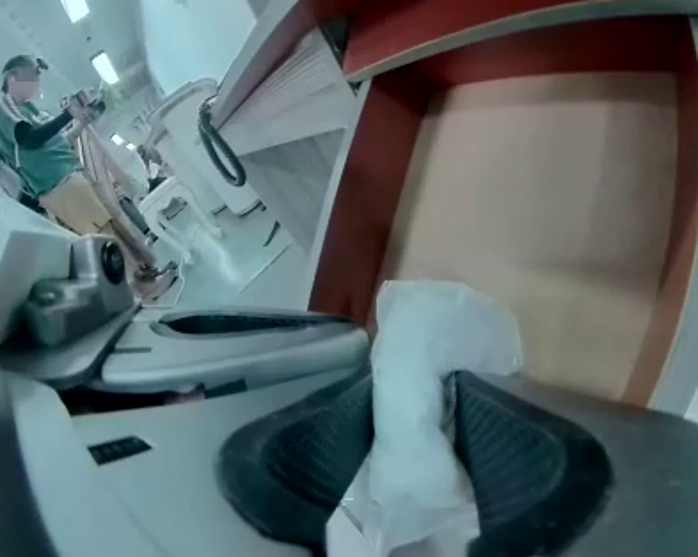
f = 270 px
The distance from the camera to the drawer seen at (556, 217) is 107 mm.
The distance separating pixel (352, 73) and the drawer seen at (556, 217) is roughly 157 mm.
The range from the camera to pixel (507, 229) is 130 mm.
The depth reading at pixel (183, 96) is 1162 mm.
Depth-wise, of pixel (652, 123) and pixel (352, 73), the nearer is pixel (652, 123).
